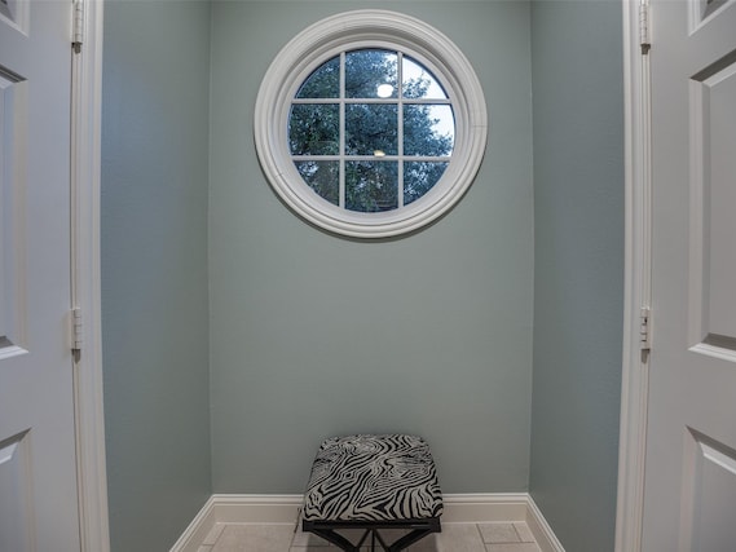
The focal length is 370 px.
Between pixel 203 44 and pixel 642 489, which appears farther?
pixel 203 44

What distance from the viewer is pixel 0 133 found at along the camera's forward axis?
0.76m

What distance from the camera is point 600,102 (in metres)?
1.12

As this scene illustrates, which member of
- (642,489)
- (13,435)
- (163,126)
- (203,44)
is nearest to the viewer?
(13,435)

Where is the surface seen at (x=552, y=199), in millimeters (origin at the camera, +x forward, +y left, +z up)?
(1462, -733, 302)

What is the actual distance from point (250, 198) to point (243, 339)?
0.63 meters

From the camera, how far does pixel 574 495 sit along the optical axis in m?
1.27

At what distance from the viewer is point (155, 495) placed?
1.25 m

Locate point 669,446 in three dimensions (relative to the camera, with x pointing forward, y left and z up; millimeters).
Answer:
(885, -724, -410)

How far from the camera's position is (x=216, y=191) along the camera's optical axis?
166 centimetres

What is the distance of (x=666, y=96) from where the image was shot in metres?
0.89

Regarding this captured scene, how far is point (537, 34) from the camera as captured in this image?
1593mm

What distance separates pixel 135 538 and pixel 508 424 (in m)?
1.45

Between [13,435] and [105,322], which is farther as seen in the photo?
[105,322]

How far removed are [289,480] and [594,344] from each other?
137 centimetres

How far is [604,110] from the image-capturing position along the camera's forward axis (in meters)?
1.10

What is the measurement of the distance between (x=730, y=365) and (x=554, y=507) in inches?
38.7

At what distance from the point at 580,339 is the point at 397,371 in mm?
742

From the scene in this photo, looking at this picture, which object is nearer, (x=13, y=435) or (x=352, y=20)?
(x=13, y=435)

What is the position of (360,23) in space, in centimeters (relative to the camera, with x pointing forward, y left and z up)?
(164, 3, 111)

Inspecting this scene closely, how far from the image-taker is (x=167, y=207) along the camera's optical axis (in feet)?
4.37

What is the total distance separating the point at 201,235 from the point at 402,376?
107 cm

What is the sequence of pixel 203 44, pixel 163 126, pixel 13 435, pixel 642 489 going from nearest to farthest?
1. pixel 13 435
2. pixel 642 489
3. pixel 163 126
4. pixel 203 44
